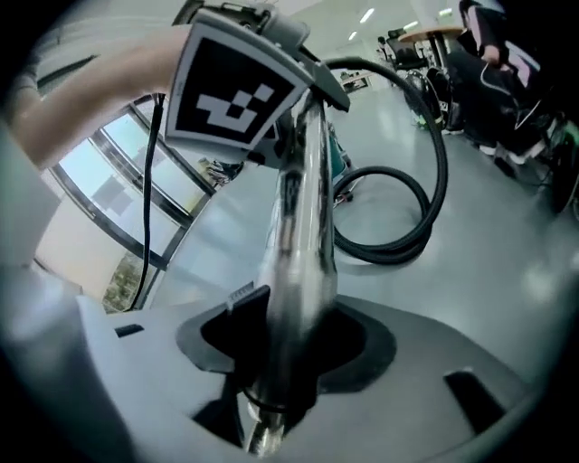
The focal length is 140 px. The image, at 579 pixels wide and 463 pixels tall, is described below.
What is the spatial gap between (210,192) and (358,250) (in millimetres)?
2835

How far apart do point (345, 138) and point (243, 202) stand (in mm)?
1180

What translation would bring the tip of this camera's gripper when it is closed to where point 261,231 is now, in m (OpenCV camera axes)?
(-0.147, -0.014, 0.759)

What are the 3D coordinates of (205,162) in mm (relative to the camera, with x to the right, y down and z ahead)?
(-1710, -1359, 2524)

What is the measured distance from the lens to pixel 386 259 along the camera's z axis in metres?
0.363

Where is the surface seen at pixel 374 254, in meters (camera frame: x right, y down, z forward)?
(0.286, 0.092, 0.389)

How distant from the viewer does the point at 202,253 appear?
1.176 metres

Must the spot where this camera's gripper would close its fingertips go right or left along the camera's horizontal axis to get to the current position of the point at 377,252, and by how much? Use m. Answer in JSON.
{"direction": "right", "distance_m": 0.303}

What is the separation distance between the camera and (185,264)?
49.61 inches

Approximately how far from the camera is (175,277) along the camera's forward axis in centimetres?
126.2

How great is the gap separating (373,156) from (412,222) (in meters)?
0.551

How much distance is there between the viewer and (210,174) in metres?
2.504

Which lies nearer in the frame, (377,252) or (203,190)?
(377,252)

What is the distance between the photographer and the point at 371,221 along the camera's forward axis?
1.645 ft

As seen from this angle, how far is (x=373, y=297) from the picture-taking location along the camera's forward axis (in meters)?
0.343

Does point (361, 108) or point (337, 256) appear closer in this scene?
point (337, 256)

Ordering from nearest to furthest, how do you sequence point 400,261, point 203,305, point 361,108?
point 400,261 < point 203,305 < point 361,108

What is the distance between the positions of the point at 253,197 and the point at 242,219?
292 millimetres

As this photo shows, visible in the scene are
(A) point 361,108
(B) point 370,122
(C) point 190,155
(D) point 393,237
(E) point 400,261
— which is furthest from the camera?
(C) point 190,155

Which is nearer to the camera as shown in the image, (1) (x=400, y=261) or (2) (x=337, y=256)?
(1) (x=400, y=261)

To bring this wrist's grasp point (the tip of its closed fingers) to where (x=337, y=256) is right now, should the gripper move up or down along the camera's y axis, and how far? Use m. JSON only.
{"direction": "down", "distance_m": 0.064}

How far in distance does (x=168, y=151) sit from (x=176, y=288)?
236.2 centimetres

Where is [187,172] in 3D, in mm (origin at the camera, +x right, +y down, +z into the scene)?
(-1847, -1010, 2152)

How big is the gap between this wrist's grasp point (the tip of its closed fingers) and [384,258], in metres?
0.411

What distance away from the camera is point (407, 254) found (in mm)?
331

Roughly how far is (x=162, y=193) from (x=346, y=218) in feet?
8.431

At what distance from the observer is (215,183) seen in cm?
265.9
